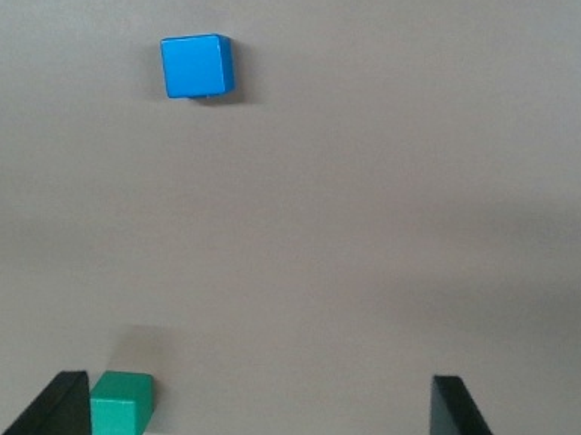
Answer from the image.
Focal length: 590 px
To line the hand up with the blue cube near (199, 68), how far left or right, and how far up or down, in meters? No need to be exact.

0.07 meters left / 0.11 meters up.

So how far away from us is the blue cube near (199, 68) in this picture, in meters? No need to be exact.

0.48 meters.

